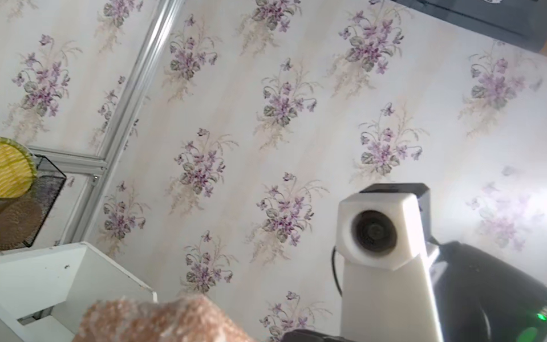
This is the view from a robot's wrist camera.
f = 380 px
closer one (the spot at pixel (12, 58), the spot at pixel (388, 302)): the spot at pixel (388, 302)
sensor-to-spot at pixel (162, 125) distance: 34 inches
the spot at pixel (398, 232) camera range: 7 inches
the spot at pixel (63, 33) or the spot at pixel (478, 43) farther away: the spot at pixel (478, 43)
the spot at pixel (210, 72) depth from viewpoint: 34 inches
